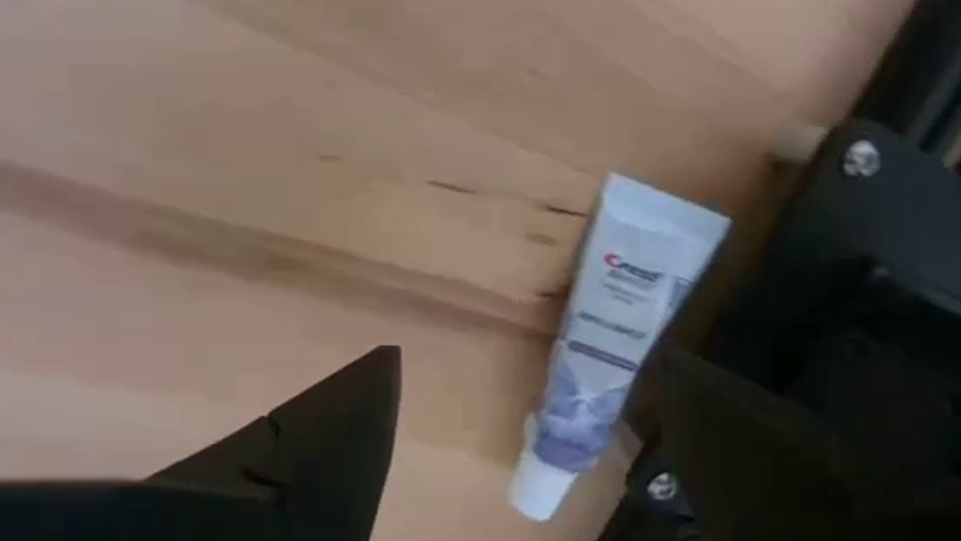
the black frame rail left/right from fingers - 12 cm right
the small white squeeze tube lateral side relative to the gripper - right
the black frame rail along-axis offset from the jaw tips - 8 cm
